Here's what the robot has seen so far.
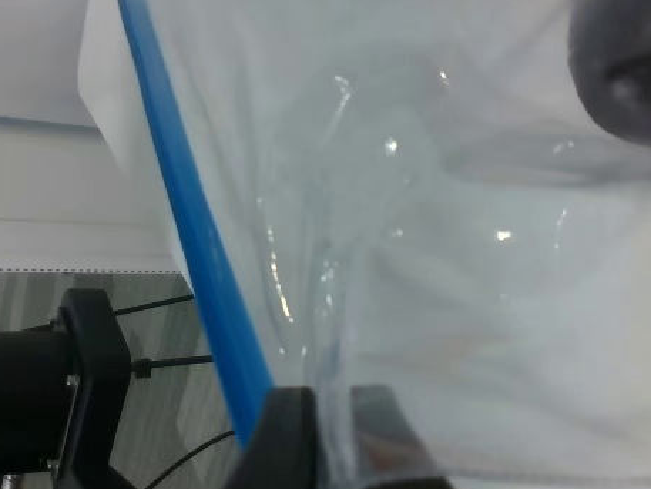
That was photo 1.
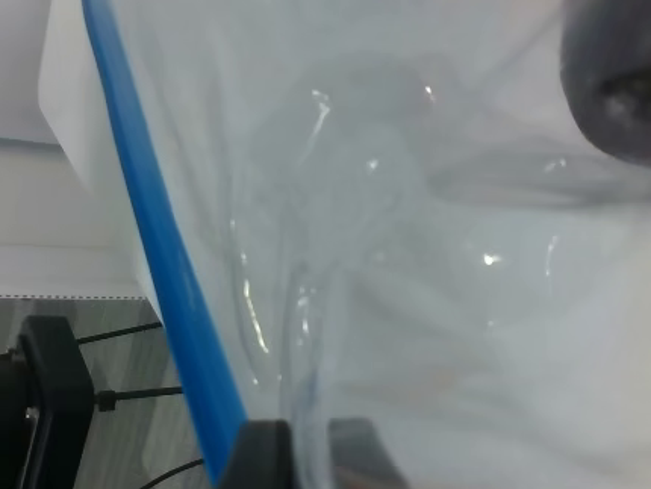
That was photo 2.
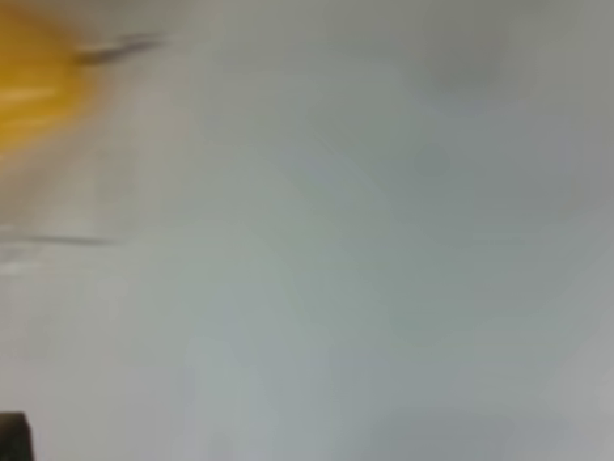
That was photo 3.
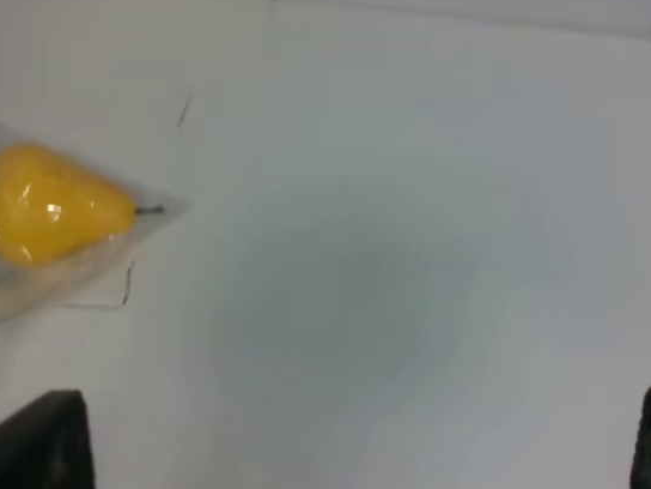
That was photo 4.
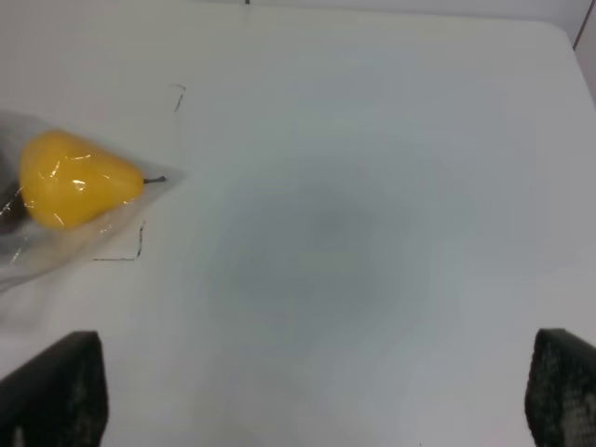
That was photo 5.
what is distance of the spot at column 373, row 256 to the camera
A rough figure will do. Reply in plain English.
I'd say 456 millimeters.
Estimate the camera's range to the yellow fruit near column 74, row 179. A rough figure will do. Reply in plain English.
It's 441 millimeters away.
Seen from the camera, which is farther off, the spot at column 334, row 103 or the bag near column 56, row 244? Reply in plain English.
the spot at column 334, row 103
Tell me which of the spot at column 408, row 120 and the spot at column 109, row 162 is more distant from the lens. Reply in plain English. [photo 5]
The spot at column 408, row 120, it's more distant.
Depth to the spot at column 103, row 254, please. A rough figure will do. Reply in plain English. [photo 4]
About 495 millimeters.
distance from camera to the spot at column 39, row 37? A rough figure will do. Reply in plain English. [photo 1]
Maybe 845 millimeters.
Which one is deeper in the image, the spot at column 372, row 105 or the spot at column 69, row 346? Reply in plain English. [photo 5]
I think the spot at column 372, row 105.
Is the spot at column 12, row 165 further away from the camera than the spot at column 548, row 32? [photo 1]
Yes
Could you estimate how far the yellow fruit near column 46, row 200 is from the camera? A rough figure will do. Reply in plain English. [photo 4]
450 millimeters or so.
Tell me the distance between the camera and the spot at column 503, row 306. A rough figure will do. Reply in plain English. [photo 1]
Close to 308 millimeters.
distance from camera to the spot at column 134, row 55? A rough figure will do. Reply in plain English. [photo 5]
The spot at column 134, row 55 sits about 631 millimeters away.
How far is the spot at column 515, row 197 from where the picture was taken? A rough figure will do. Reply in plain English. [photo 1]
Looks like 315 millimeters.
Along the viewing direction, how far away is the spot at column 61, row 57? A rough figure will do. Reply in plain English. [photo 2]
The spot at column 61, row 57 sits about 791 millimeters away.
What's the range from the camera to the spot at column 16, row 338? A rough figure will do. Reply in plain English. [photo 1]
Looks like 561 millimeters.
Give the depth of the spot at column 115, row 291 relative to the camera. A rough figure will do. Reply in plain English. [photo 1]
That's 2306 millimeters.
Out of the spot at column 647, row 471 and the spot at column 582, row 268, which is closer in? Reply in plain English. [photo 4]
the spot at column 647, row 471
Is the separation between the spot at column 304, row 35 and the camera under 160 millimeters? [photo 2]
No
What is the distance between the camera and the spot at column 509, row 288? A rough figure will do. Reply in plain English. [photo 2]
Close to 308 millimeters.
